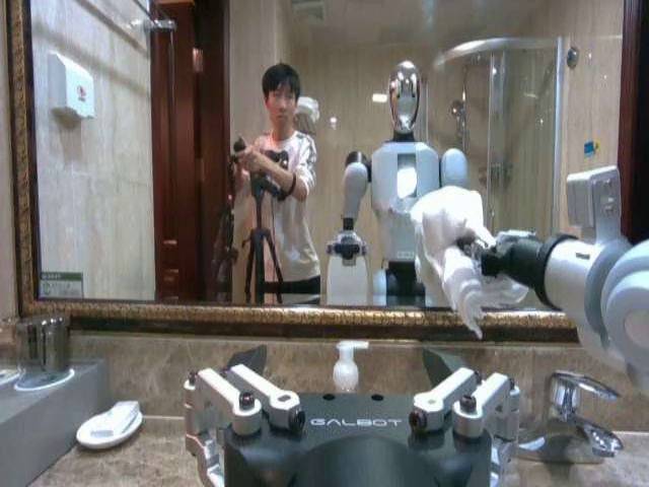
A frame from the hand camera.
dist point (290, 289) to point (391, 379) (cm): 63.9
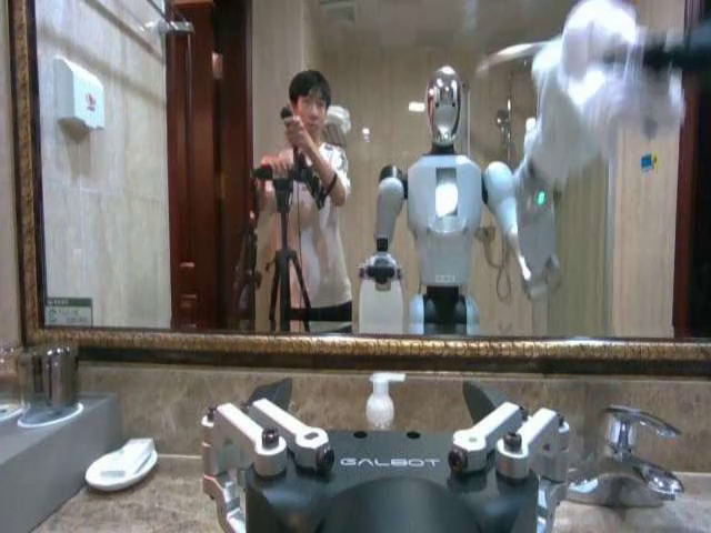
dist point (578, 408) to point (523, 400) (cm): 7.7
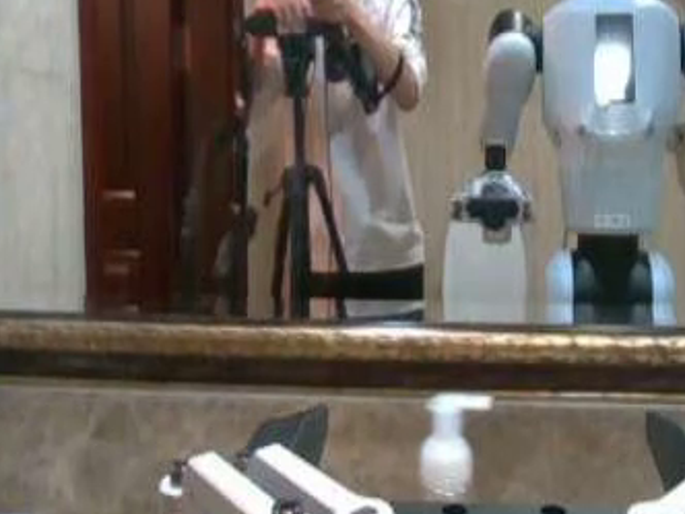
dist point (271, 399) to point (669, 71) (cm): 61.0
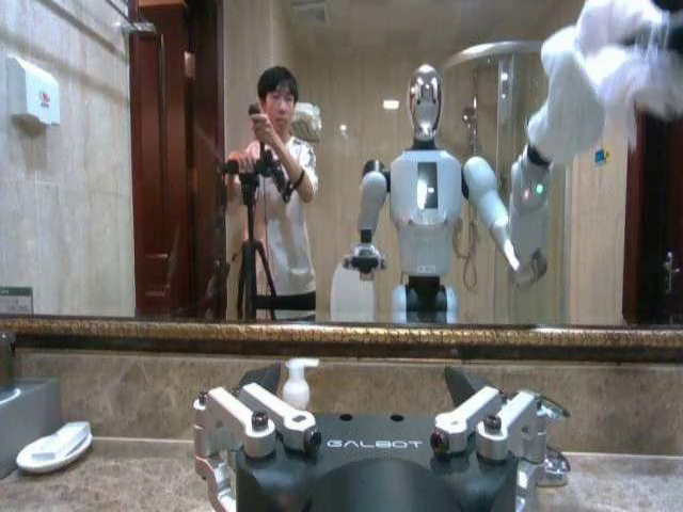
dist point (388, 186) to point (275, 246) (cm): 46.8
